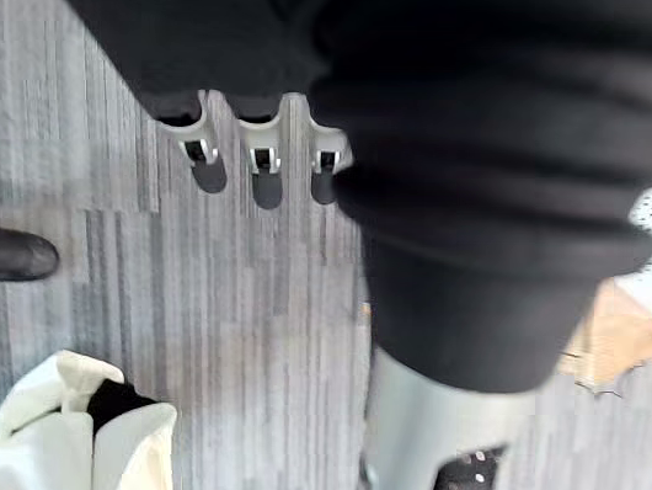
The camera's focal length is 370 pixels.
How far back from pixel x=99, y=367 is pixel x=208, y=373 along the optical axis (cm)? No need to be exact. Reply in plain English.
9 cm behind.

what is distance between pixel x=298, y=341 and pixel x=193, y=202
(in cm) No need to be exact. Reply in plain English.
Around 32 cm.

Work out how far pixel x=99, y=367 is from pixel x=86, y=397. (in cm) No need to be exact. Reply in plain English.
My estimate is 4 cm.

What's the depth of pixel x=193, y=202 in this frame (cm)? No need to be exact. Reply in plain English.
Estimated at 58 cm.

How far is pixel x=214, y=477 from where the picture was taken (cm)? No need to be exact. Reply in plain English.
I'd estimate 63 cm.

